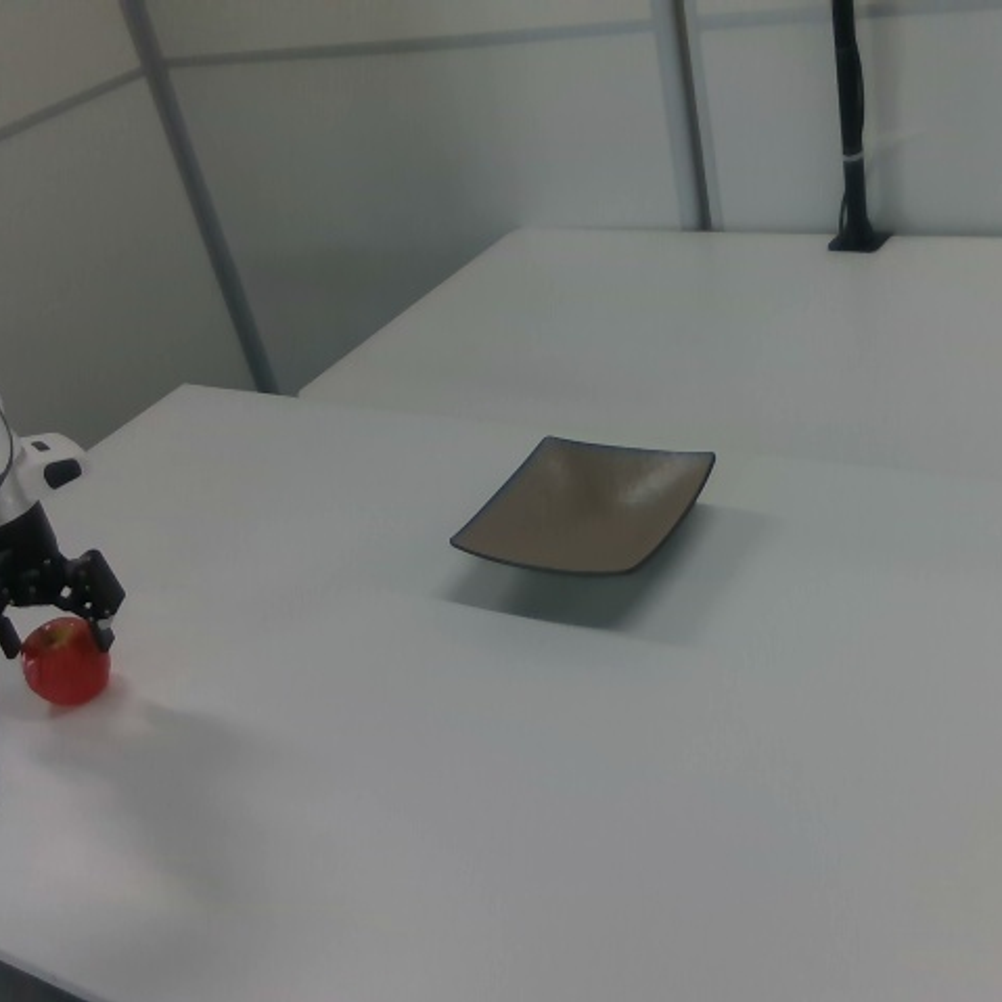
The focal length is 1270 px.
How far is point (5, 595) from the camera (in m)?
1.15
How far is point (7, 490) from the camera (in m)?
1.08
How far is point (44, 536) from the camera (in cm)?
113.4
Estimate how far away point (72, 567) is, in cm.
115.2
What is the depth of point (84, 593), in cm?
118.4
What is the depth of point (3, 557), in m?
1.11
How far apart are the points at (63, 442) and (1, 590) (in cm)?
14.8
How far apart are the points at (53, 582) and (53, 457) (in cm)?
12.2
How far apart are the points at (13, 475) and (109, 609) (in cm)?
15.7
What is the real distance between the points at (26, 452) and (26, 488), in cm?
3.5
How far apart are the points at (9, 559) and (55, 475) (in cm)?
8.3
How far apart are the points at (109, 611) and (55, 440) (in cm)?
16.4
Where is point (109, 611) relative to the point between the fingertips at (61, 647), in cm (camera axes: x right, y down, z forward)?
6.3, -3.8, -4.5
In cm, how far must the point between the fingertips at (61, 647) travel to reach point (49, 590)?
8.6
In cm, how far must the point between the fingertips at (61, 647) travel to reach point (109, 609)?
8.8
